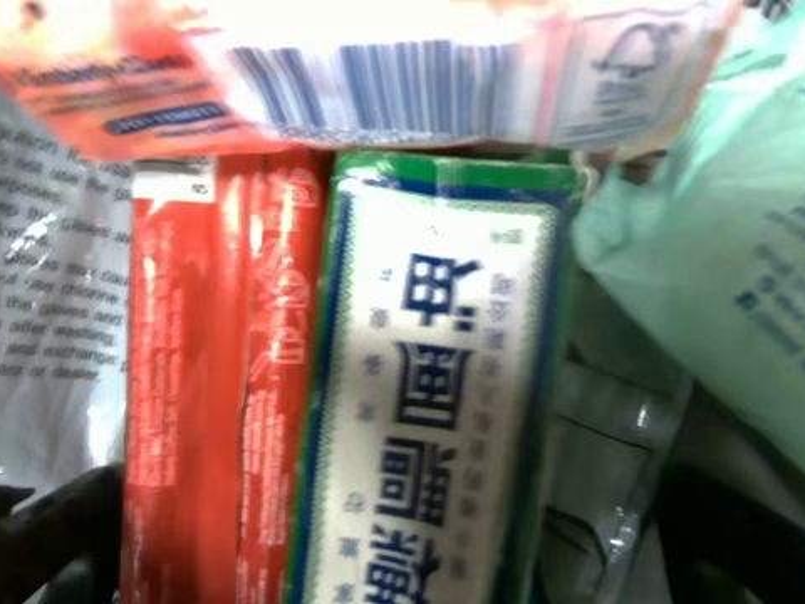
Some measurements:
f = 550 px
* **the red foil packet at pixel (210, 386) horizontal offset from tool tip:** 2.5 cm left
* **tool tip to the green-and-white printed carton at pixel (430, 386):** 4.3 cm
